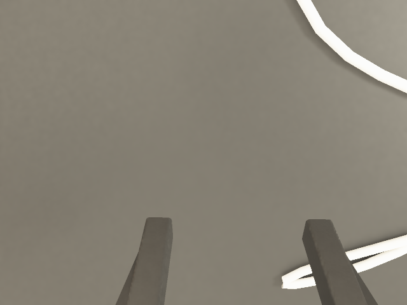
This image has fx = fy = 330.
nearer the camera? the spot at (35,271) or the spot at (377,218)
the spot at (377,218)
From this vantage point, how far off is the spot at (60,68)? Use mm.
230 millimetres
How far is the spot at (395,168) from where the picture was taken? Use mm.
203 millimetres
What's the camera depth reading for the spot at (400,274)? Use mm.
225 millimetres
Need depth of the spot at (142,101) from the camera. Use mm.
225 millimetres
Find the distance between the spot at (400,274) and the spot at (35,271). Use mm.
298 millimetres
